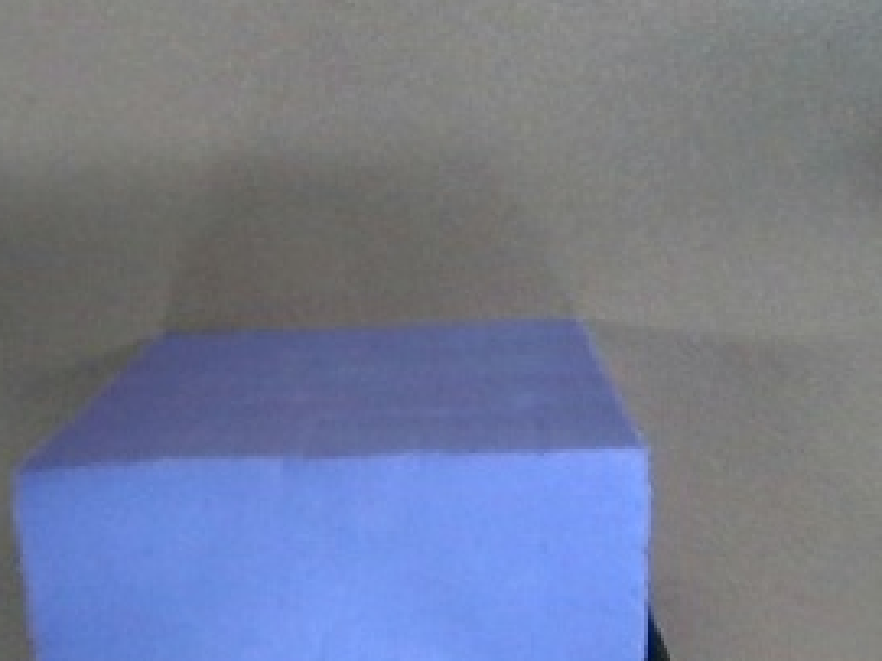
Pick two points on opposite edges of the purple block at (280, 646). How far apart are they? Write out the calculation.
Real span ≈ 5.7 cm
Edges: (37, 646), (642, 646)
Span in the image = 642 - 37 = 605 px
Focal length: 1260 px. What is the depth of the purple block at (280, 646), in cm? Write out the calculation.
Depth = focal length × real span / span in the image = 1260 × 5.7 / 605 = 11.9 cm
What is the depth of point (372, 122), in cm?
17.3
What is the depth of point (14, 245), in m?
0.176
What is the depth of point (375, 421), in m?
0.126
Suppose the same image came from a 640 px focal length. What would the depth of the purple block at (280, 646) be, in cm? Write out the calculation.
Depth = focal length × real span / span in the image = 640 × 5.7 / 605 = 6.0 cm
